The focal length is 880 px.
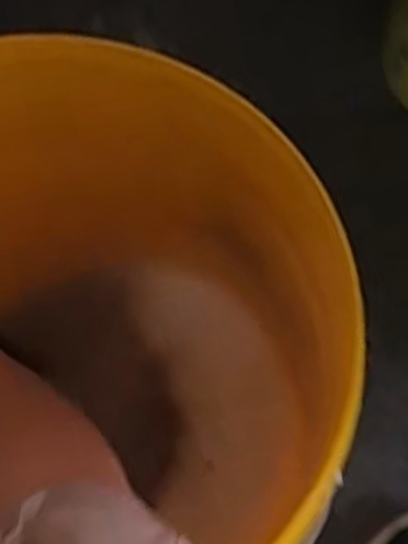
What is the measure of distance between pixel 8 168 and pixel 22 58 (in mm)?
88

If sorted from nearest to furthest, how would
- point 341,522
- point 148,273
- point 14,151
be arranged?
point 14,151 < point 148,273 < point 341,522

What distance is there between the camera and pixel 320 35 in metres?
0.86

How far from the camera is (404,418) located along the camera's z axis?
2.473 ft

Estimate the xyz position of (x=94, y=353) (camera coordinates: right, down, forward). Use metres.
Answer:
(-0.082, 0.063, 0.673)

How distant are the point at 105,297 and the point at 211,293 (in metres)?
0.08

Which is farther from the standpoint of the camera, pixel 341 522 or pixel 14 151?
pixel 341 522

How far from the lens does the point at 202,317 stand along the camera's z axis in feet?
2.16

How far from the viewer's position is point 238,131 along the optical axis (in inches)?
18.50

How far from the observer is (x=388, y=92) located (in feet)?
2.74

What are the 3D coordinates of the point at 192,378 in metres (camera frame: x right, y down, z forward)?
(-0.008, 0.081, 0.663)

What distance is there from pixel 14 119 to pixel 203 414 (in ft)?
0.87

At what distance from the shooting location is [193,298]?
2.157 feet

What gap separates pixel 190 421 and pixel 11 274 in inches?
6.70

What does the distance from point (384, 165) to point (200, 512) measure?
405mm

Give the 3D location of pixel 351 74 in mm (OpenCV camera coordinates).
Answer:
(145, -193, 865)

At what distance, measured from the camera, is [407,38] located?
0.77 metres

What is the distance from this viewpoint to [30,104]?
0.50m

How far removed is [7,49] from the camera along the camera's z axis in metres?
0.46

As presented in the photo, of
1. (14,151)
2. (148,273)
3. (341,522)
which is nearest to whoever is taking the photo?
(14,151)

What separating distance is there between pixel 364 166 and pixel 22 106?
46.0 cm

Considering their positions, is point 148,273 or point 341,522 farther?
point 341,522

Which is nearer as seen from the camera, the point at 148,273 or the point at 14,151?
the point at 14,151
